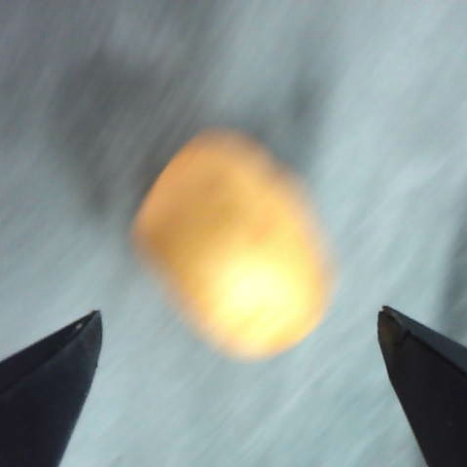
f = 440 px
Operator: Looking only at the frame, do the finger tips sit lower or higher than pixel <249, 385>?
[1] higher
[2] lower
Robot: 1
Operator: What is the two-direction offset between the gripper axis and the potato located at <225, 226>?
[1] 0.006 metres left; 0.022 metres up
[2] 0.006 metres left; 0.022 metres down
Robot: 1
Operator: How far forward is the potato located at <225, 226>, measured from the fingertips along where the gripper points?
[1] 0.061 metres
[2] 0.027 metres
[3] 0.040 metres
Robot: 2
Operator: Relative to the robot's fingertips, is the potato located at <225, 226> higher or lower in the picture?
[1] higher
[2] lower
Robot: 1
